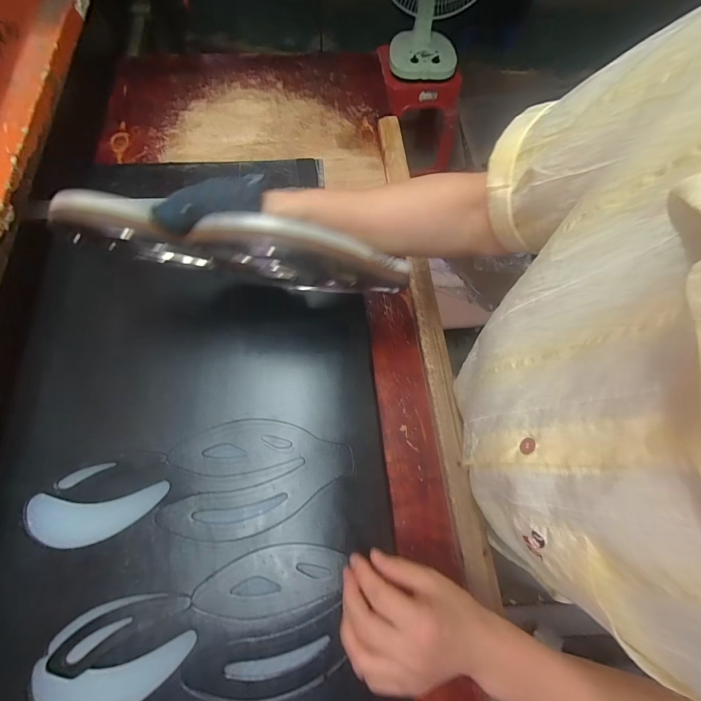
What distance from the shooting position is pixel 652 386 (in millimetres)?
163

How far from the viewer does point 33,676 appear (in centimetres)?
28.4

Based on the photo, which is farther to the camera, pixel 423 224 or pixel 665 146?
pixel 423 224

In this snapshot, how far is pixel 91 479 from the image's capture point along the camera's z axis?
34.1cm

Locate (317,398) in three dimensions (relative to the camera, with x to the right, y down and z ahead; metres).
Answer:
(-0.038, 0.054, 0.382)

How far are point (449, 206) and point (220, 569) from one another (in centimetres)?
40.8

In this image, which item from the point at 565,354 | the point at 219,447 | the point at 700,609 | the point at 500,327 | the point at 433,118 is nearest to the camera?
the point at 700,609

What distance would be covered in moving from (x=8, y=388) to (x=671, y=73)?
60.1 centimetres

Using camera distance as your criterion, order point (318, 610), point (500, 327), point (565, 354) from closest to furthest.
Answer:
point (565, 354), point (500, 327), point (318, 610)

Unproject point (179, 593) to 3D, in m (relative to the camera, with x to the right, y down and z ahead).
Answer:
(-0.156, 0.223, 0.311)

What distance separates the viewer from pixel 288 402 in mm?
378

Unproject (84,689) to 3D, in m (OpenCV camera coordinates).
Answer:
(-0.220, 0.281, 0.282)

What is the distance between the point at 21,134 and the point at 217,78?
0.376 m

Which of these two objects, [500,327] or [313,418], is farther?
[313,418]

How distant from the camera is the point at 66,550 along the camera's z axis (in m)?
0.318

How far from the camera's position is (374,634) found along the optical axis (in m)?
0.258

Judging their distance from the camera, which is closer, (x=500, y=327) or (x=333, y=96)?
(x=500, y=327)

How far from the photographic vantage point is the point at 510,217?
0.283m

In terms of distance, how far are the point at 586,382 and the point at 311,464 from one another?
0.850 feet

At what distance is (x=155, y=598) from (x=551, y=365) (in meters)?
0.385

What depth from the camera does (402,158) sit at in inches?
22.31

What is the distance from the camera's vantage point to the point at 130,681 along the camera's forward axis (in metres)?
0.285

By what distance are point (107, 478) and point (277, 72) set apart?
2.443 ft
